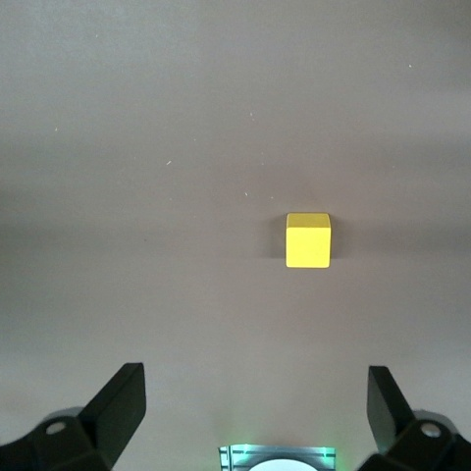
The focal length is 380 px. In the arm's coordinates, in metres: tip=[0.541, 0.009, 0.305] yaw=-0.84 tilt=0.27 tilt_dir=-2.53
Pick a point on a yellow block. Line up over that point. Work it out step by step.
Yellow block: at (307, 228)
Going straight down, the gripper lands at: (281, 189)
Error right in the image ≈ 0.030 m
Error up in the image ≈ -0.031 m
Image right, in the arm's axes = (cos(yaw), sin(yaw)) = (cos(-0.84), sin(-0.84)) = (0.667, -0.745)
Image up, in the arm's axes = (-sin(yaw), cos(yaw)) = (0.745, 0.667)
Move = error right × image right + error up × image up = 0.030 × (0.667, -0.745) + (-0.031) × (0.745, 0.667) = (-0.003, -0.043) m
Goal = tip + move = (0.541, 0.009) + (-0.003, -0.043) = (0.538, -0.034) m
Distance to move = √((-0.003)² + (-0.043)²) = 0.043 m
Lined up before moving (within 0.02 m)? 0.043 ≥ 0.02, so no
